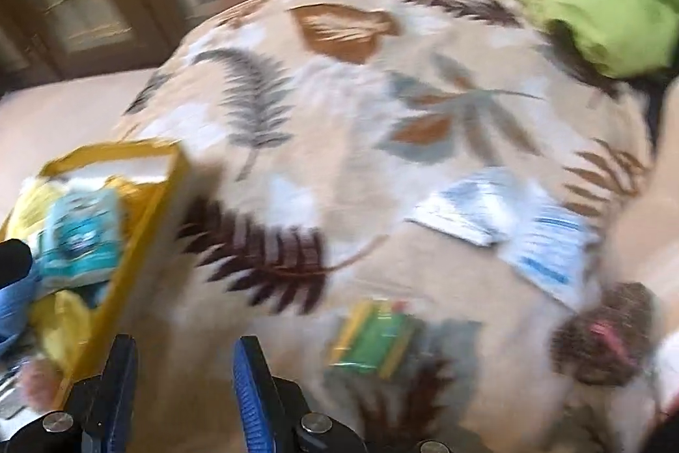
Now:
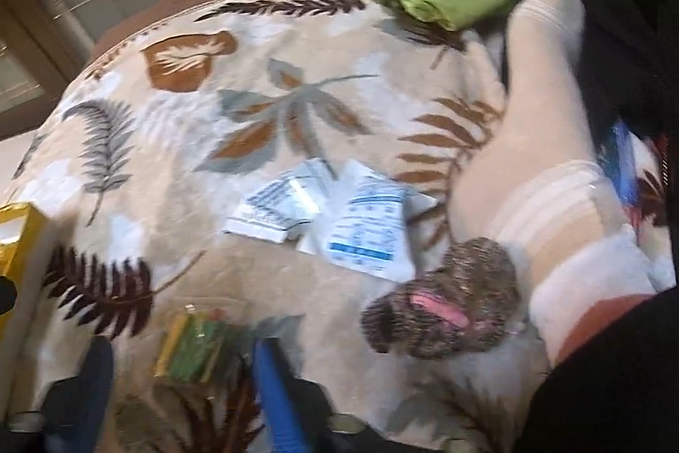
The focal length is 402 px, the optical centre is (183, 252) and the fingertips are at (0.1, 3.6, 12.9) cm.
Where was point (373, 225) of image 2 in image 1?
[560, 248]
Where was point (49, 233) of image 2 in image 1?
[187, 179]
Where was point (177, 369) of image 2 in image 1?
[359, 359]
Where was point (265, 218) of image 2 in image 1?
[460, 216]
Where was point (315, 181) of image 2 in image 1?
[507, 190]
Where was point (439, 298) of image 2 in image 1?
[613, 331]
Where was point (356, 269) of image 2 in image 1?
[540, 287]
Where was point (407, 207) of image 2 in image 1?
[584, 238]
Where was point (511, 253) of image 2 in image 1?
[653, 302]
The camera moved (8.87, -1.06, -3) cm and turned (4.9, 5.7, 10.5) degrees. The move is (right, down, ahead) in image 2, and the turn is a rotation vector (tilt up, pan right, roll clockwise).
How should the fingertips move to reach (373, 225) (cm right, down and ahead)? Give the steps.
Match in image 1: (560, 248)
Lens distortion: too large to triangulate
Estimated depth: about 20.1 cm
Right of the camera: about 10.3 cm
Down from the camera: about -1.5 cm
From the fingertips = (right, down, depth) - fingertips = (10.3, -1.5, 20.1) - (0.1, 3.6, 12.9) = (10.2, -5.1, 7.2) cm
Between the fingers? no
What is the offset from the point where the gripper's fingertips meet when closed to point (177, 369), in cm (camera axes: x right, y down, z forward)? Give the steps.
Match in image 1: (359, 359)
Lens distortion: too large to triangulate
Estimated depth: about 23.2 cm
Right of the camera: about -0.4 cm
Down from the camera: about 7.0 cm
From the fingertips = (right, down, depth) - fingertips = (-0.4, 7.0, 23.2) - (0.1, 3.6, 12.9) = (-0.5, 3.4, 10.3) cm
Between the fingers? no
